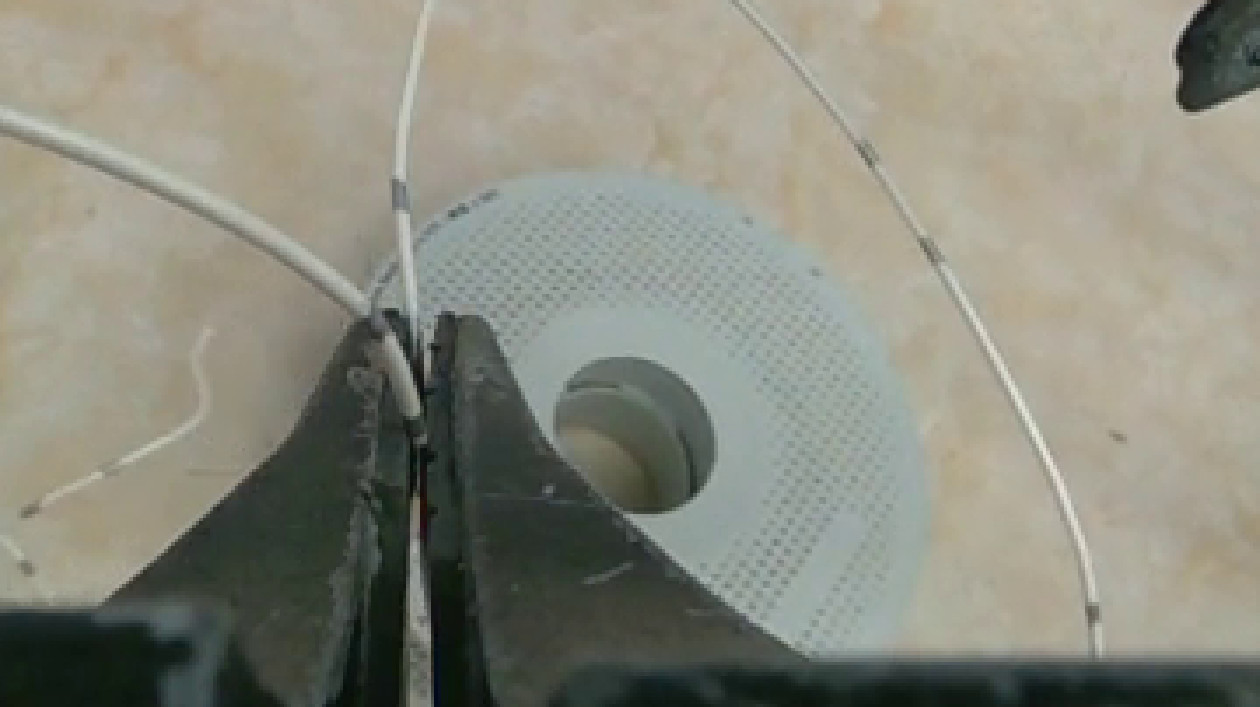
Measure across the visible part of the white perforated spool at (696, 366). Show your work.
Actual size ≈ 18.7 cm
Endpoints: (505, 182), (916, 578)
Size in the image = √((916 - 505)² + (578 - 182)²) = 571 px
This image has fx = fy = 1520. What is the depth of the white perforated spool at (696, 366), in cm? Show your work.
Depth = focal length · actual size / size in the image = 1520 · 18.7 / 571 = 49.8 cm
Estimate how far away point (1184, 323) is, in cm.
64.1
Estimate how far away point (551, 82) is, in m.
0.645
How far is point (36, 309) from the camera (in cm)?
54.5
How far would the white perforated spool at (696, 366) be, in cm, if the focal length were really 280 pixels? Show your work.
Depth = focal length · actual size / size in the image = 280 · 18.7 / 571 = 9.2 cm
